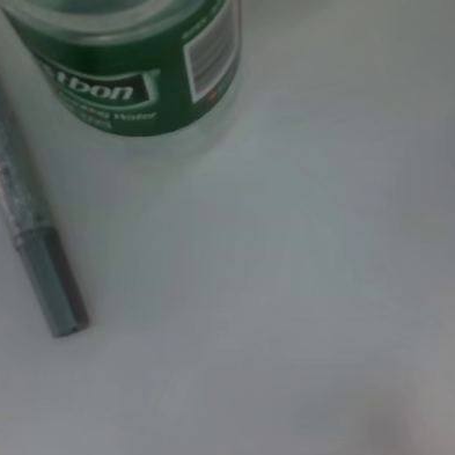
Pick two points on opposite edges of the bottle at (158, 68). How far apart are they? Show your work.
Physical size ≈ 5.0 cm
Edges: (41, 68), (236, 68)
Size in the image = 236 − 41 = 195 px
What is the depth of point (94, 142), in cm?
22.4
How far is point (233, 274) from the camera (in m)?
0.216
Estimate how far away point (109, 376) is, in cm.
21.3
